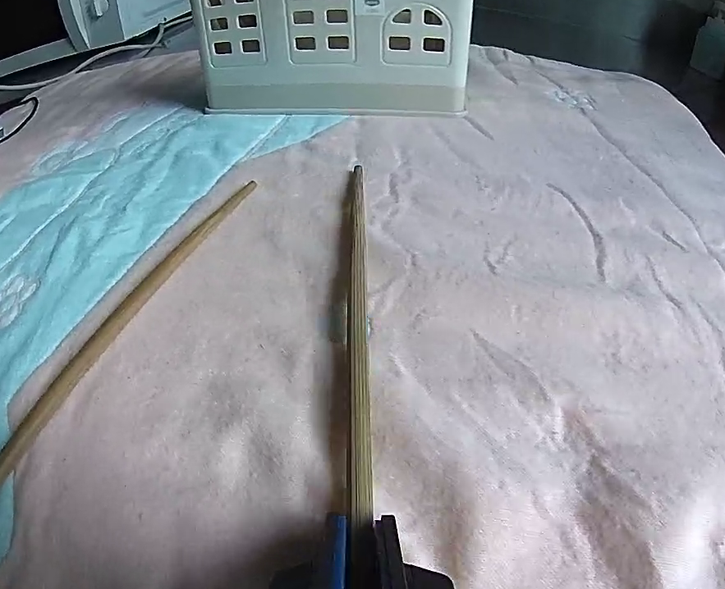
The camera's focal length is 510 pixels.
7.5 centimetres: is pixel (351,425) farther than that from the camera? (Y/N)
Y
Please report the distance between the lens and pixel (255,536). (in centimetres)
It's about 12.4 centimetres away.
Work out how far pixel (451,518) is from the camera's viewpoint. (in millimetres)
Around 127 millimetres.
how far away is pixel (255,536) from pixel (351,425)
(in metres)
Roughly 0.043 metres in a straight line.
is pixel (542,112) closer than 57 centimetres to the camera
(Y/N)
Y
